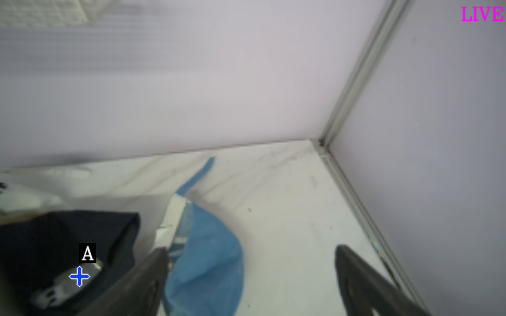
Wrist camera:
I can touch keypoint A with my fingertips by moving 261 mm to the left, 188 mm down and 98 mm forward.
